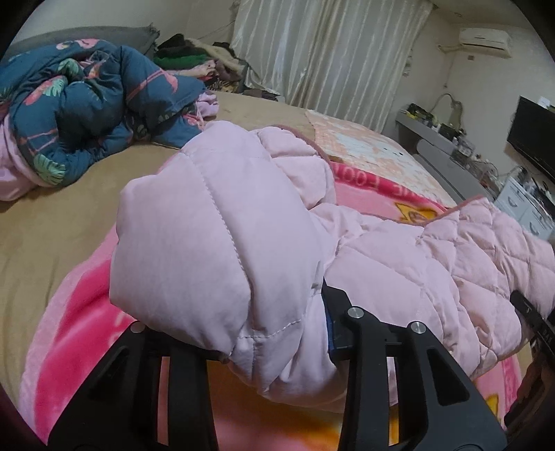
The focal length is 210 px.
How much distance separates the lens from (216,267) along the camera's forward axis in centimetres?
6.0

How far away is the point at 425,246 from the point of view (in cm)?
15.8

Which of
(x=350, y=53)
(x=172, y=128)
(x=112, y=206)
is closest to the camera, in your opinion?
(x=112, y=206)

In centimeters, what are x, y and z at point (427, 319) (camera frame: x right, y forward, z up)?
(10.0, 10.5, -6.5)

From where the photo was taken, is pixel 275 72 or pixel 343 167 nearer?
pixel 343 167

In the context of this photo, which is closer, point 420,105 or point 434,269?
point 434,269

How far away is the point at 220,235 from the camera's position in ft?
0.206

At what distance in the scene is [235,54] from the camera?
1.873 metres

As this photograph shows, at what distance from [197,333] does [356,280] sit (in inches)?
4.07

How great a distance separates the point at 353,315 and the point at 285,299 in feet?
0.092

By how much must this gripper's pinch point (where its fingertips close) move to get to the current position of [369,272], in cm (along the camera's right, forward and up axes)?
(6.3, 0.1, 0.0)

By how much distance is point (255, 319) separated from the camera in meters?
0.064

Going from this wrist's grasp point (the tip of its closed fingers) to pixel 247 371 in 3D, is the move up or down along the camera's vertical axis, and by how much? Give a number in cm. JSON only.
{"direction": "down", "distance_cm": 2.3}

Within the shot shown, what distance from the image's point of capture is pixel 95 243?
0.266m

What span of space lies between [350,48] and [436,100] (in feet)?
4.603

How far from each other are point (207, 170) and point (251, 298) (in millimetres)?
46

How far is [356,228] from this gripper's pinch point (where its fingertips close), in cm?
7.9

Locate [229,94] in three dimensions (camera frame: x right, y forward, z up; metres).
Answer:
(-0.341, 1.314, 0.905)

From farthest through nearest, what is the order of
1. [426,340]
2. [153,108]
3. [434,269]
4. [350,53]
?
[350,53]
[153,108]
[434,269]
[426,340]

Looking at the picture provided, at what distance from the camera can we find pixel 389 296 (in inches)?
4.58

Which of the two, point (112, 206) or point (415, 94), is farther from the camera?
point (415, 94)

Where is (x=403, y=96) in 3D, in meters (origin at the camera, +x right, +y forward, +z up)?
(1.682, 2.116, 1.645)

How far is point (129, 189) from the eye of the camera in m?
0.065

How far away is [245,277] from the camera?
63 millimetres

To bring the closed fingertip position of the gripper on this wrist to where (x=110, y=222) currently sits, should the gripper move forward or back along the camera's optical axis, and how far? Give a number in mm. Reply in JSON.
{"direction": "forward", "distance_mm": 177}

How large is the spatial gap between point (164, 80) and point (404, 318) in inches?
28.72

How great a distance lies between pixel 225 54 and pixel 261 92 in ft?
2.000
